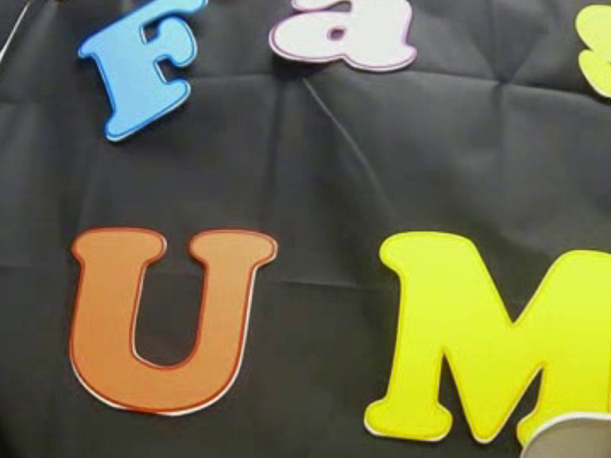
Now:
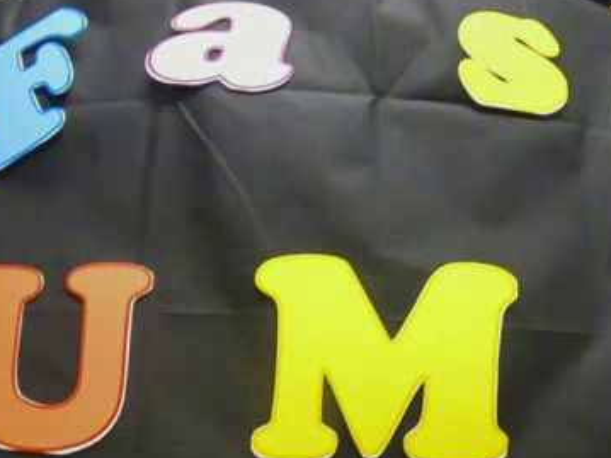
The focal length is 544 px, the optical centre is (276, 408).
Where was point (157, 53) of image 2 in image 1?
[280, 31]
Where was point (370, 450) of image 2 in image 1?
[483, 433]
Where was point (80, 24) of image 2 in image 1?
[201, 1]
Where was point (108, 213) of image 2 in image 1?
[232, 183]
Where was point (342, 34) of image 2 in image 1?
[463, 20]
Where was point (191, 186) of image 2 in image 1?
[318, 160]
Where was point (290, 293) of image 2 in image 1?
[413, 270]
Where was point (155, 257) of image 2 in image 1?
[279, 228]
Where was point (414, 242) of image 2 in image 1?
[538, 227]
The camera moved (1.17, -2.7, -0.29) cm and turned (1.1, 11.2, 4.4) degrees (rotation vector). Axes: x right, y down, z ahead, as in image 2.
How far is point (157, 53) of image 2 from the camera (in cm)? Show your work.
Match in image 1: (280, 31)
Lens distortion: too large to triangulate
Depth by eye ≈ 67.6 cm
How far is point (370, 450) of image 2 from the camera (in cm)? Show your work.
Match in image 1: (483, 433)
Lens distortion: too large to triangulate
Depth by eye ≈ 69.4 cm
